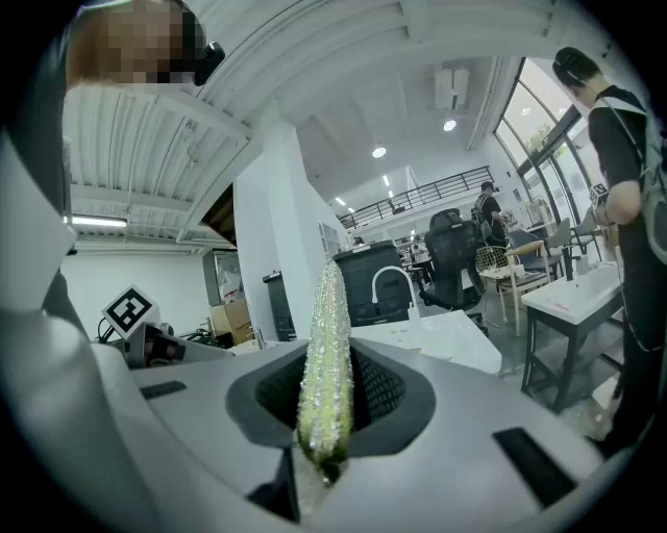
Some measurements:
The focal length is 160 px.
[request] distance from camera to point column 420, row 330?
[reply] 0.72 m
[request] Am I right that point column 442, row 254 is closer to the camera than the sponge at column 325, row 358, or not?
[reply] no
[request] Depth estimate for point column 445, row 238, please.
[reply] 1.11 m
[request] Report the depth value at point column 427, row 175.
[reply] 5.29 m
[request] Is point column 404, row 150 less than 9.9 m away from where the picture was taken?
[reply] yes
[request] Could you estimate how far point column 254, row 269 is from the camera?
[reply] 1.65 m
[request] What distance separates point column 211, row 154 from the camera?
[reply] 1.43 m
